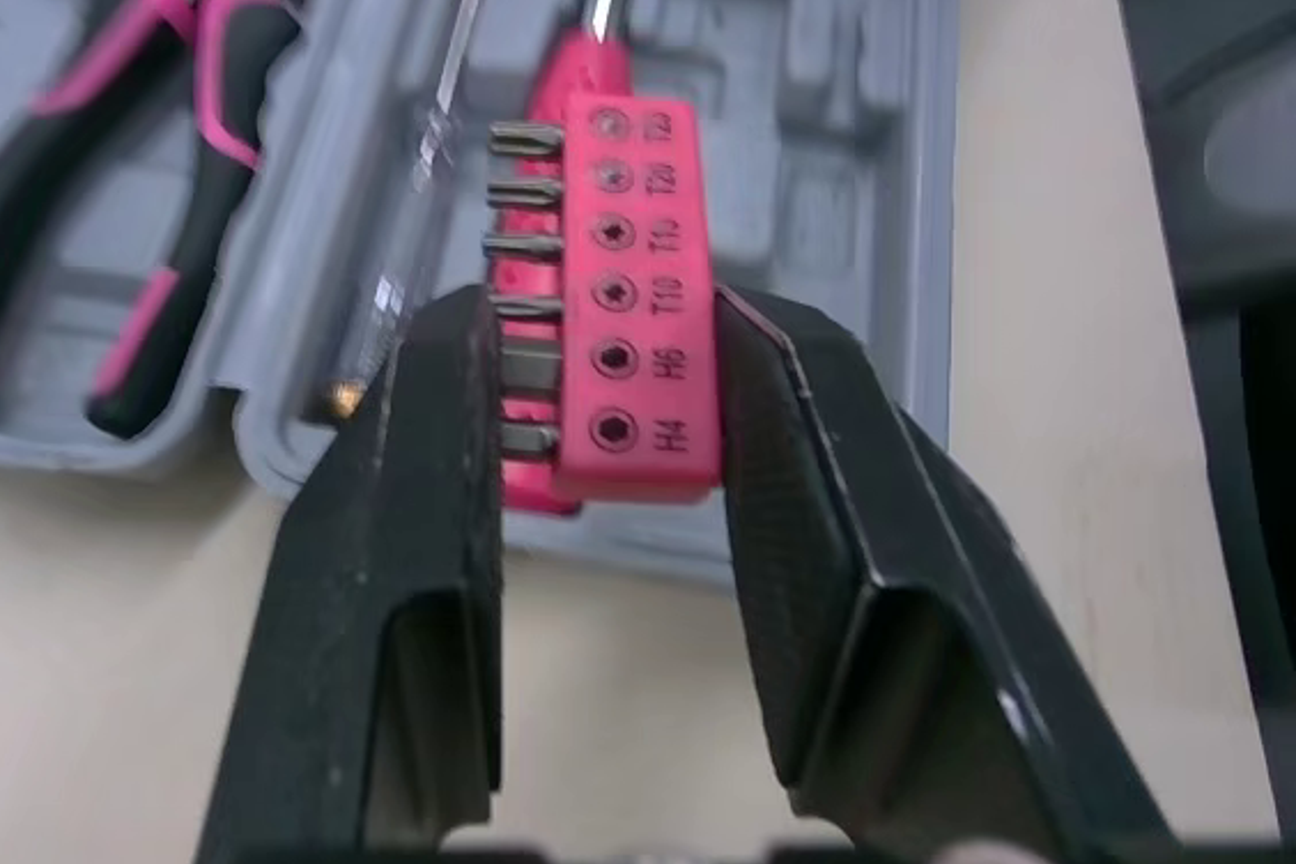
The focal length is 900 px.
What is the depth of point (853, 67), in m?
0.195
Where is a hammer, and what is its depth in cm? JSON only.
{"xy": [589, 60], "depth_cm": 18.2}
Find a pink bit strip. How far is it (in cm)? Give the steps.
Position in the image: (113, 371)
Edge pixels: (102, 393), (168, 270)
Span in pixels = sqrt((168 - 102)^2 + (393 - 270)^2) = 140 px
Physical span ≈ 2.6 cm
Depth = focal length * physical span / span in pixels = 900 * 2.6 / 140 = 16.7 cm
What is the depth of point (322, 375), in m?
0.167
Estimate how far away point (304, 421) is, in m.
0.163
